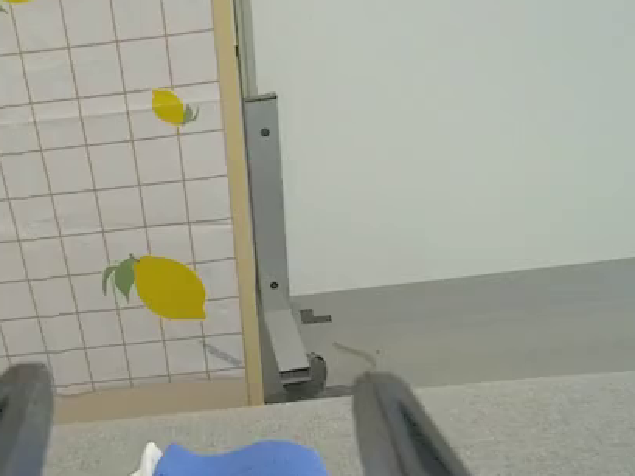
Question: What distance is there between point [607, 242] and point [138, 44]? (Unit: metres)
Answer: 0.720 m

Question: How far would I have to move to get from point [537, 28] to point [67, 8] in a straight line? (Unit: metres)
Answer: 0.574 m

Question: From the viewpoint of this shot, is point [537, 28] under 0.5 m away? Yes or no?
Answer: No

Question: What's the as-the-crow-flies distance from point [601, 165] to point [191, 73]? (Unit: metres)
Answer: 0.591 m

Question: Which of the two, point [530, 194] or point [67, 8], is further from the camera?
Answer: Point [530, 194]

